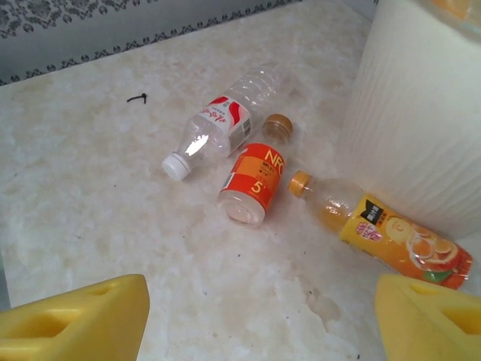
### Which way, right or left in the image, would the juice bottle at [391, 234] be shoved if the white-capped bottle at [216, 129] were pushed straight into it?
Right.

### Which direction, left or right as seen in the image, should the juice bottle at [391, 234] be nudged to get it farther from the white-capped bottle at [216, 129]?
Right.

